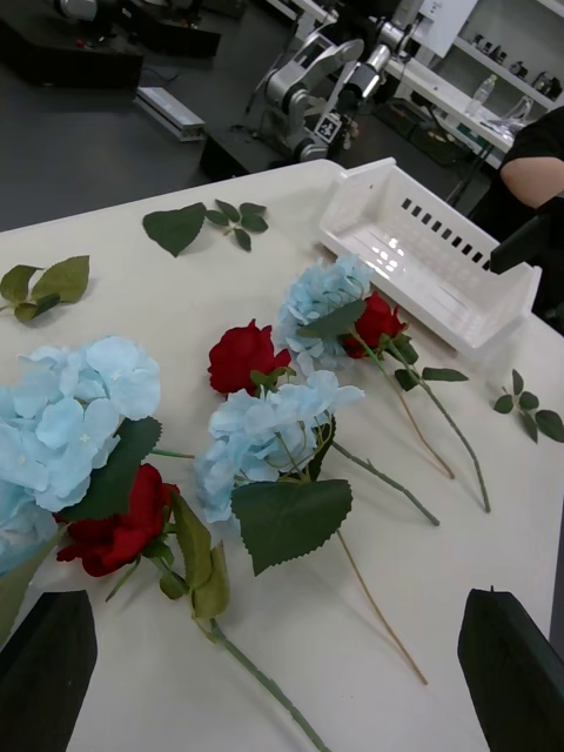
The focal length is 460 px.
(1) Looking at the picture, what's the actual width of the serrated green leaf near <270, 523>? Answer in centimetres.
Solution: I'd estimate 5.1 centimetres.
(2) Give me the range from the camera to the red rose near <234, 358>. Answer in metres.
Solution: Maybe 0.456 metres.
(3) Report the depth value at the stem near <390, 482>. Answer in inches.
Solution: Depth: 19.3 inches.
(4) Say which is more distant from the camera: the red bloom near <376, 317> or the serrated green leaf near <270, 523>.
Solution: It's the red bloom.
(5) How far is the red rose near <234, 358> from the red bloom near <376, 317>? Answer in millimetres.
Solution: My estimate is 218 millimetres.
